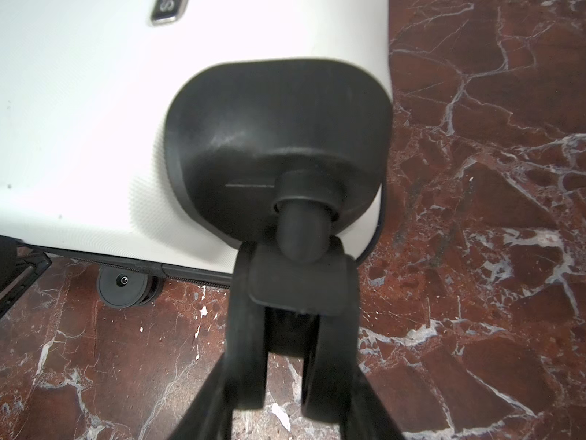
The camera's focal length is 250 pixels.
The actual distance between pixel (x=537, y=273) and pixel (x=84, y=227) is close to 367 millimetres.
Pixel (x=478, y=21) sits 342 millimetres from the camera.
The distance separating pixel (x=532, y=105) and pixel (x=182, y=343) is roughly 483 millimetres.
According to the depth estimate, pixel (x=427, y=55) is 340 millimetres from the camera.
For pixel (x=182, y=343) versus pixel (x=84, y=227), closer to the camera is pixel (x=84, y=227).
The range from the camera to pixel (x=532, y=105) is 302 millimetres.
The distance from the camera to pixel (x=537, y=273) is 256 millimetres.
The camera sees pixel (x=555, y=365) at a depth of 234 millimetres.
